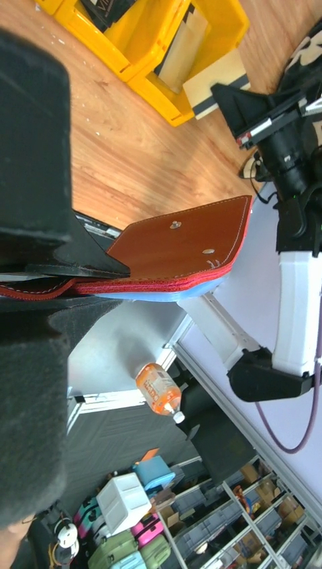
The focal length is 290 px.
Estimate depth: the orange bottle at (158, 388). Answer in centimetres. 90.0 cm or so.
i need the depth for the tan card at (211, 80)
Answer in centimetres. Roughly 41.0 cm.
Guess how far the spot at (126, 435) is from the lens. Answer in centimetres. Depth: 310.4 cm.
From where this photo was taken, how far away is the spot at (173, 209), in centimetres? The spot at (173, 209) sits about 67.3 cm away.
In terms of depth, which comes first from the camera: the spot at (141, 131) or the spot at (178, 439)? The spot at (141, 131) is closest.
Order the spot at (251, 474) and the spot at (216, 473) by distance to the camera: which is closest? The nearer one is the spot at (216, 473).
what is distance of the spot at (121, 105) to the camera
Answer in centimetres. Roughly 48.8 cm.
